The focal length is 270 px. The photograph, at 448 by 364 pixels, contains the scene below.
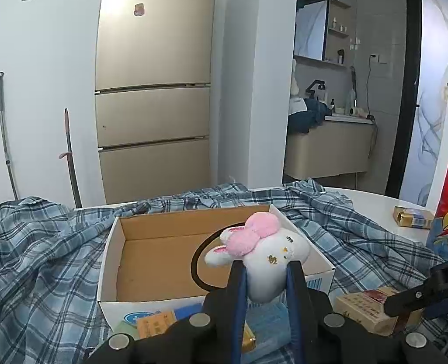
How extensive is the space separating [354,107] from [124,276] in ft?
7.129

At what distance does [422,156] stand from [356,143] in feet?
1.799

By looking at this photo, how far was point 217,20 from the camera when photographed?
1579 mm

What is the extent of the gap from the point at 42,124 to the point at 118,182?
29.31 inches

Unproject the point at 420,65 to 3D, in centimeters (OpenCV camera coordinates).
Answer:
(141.4, -91.9, 146.8)

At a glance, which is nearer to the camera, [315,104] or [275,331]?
[275,331]

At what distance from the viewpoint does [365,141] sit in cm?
174.4

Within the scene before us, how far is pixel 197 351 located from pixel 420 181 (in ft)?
7.078

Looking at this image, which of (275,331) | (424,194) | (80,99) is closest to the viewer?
(275,331)

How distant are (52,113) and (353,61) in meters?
2.343

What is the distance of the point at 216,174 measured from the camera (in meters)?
1.929

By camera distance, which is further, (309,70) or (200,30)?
(309,70)

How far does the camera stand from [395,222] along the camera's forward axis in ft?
1.432

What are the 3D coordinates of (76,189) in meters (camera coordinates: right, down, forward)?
(-0.780, 0.026, 1.257)

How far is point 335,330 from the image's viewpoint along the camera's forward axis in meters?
0.065

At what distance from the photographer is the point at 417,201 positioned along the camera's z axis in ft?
5.476

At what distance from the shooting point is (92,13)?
1229mm

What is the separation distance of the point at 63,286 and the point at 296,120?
1455mm

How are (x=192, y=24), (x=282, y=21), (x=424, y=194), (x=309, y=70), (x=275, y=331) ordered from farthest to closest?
(x=309, y=70)
(x=424, y=194)
(x=282, y=21)
(x=192, y=24)
(x=275, y=331)

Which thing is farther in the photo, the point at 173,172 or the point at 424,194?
the point at 424,194

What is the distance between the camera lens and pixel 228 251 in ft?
0.412

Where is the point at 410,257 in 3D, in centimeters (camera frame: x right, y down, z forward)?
(23.6, 9.5, 27.3)

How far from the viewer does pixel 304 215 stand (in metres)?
0.439
